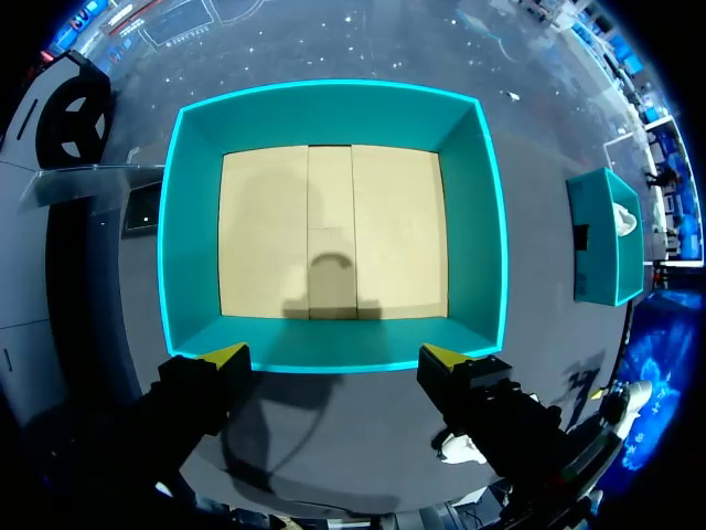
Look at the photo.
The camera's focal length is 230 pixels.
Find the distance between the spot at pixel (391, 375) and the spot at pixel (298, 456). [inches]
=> 10.3
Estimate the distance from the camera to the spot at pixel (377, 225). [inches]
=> 13.2
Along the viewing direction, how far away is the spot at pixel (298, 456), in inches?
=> 13.4
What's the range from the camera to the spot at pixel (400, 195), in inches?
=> 13.2
